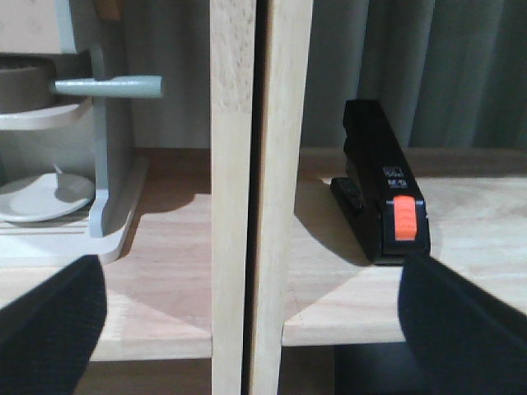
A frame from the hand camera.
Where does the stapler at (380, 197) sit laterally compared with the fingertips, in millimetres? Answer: It's 101 millimetres to the right.
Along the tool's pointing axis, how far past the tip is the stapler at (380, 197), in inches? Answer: That'd be 7.4 inches.
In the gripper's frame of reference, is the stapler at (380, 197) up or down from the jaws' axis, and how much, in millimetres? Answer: Shift 58 millimetres down.
